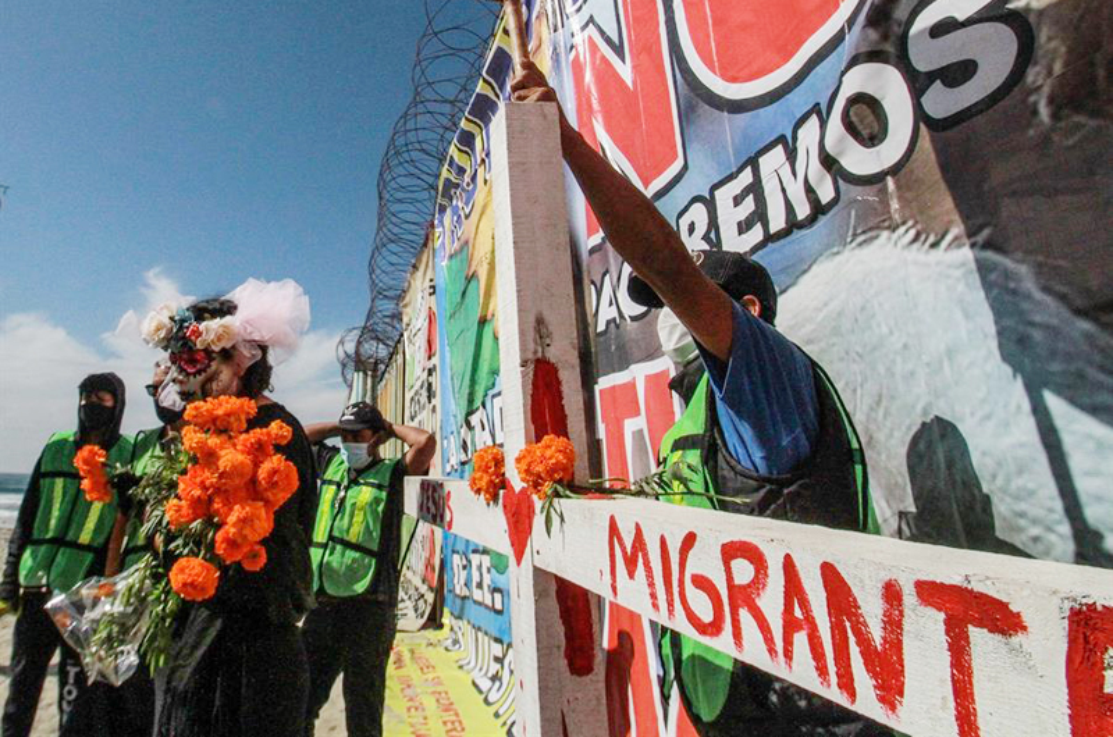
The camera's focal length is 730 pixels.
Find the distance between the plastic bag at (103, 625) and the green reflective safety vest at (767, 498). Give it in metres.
1.30 m.
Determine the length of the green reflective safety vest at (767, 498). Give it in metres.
0.57 m.
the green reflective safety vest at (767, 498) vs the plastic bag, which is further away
The plastic bag.
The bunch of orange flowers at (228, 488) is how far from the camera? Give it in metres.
1.40 m.
